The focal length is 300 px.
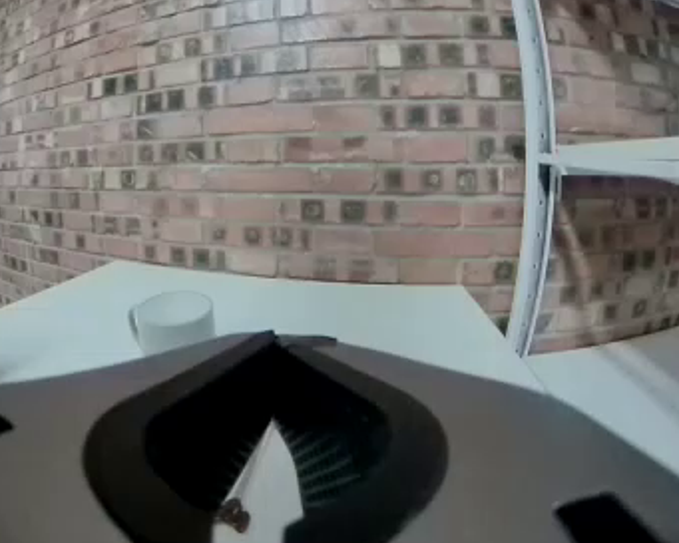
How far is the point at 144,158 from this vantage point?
58.6cm

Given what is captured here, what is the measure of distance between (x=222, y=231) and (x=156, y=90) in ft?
1.271

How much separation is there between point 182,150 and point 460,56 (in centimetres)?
64.2

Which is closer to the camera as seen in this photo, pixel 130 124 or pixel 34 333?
pixel 34 333

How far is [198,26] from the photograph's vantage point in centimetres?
47.5

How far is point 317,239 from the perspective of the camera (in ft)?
2.062

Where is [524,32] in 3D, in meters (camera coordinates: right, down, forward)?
(0.396, -0.429, 0.440)

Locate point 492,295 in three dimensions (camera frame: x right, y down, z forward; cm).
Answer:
(32.9, 6.1, 65.3)

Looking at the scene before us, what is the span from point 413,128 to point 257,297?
1.464 ft

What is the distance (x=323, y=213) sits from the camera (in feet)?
2.002

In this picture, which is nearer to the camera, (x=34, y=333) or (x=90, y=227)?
(x=34, y=333)

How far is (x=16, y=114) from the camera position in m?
0.549

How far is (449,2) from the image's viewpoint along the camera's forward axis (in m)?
0.453

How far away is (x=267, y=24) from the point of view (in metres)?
0.476

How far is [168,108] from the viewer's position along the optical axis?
1.784 ft

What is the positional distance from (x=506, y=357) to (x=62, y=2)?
1.407 m
